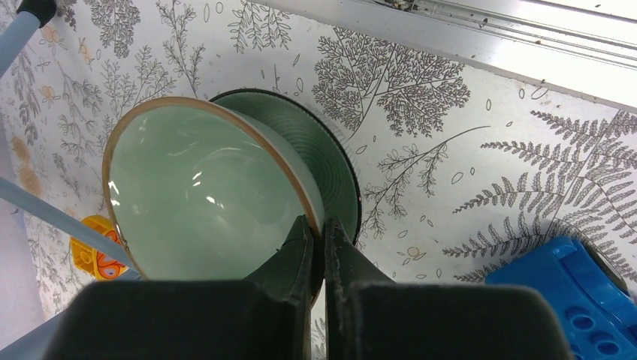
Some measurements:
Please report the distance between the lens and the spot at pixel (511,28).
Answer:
Roughly 6.2 inches
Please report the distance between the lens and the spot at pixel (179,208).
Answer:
Roughly 7.0 inches
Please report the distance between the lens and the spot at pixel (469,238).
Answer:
Roughly 7.8 inches
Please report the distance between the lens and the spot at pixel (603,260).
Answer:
Roughly 6.7 inches
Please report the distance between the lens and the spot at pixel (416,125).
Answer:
Roughly 7.4 inches
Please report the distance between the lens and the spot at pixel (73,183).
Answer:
Roughly 13.6 inches
